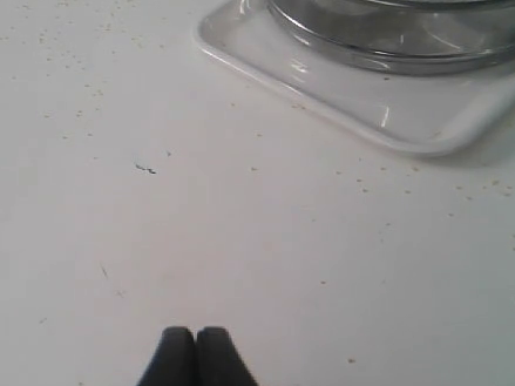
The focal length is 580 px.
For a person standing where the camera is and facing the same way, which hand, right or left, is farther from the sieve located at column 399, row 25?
left
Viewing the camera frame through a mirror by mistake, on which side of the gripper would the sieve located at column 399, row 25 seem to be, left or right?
left
